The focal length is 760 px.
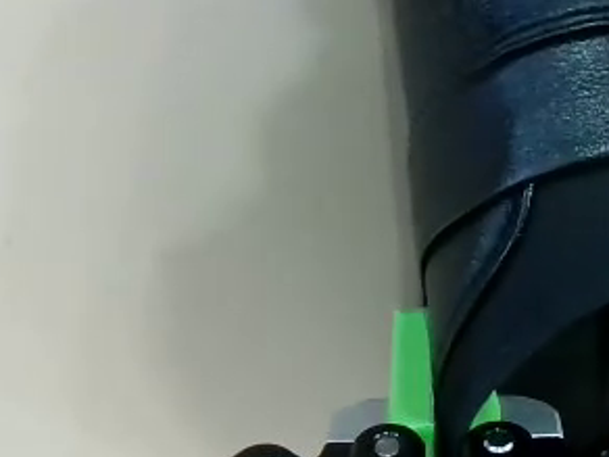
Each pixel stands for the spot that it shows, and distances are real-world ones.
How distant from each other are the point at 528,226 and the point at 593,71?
0.086ft

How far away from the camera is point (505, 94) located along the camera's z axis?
0.376 feet

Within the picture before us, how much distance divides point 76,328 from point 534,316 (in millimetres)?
158

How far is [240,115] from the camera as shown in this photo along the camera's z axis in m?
0.20

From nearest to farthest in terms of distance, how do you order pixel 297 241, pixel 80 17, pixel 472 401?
pixel 472 401 < pixel 80 17 < pixel 297 241

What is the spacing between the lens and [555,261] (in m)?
0.10

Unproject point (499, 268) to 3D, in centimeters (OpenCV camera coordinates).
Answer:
(2.8, 0.6, 10.9)

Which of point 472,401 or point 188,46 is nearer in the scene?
point 472,401

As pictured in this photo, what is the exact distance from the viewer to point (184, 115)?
0.20 m

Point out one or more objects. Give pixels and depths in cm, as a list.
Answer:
- black shoe (570, 7): 11.3 cm

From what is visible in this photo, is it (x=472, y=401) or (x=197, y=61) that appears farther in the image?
(x=197, y=61)

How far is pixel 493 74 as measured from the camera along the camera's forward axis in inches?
4.63

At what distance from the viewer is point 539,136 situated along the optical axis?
109 mm

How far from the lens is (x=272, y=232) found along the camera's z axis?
0.701ft

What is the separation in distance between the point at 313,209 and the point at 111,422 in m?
0.10

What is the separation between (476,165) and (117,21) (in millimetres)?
118

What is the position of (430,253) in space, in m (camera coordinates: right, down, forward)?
(0.021, 0.004, 0.125)

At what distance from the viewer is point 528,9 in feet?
0.38
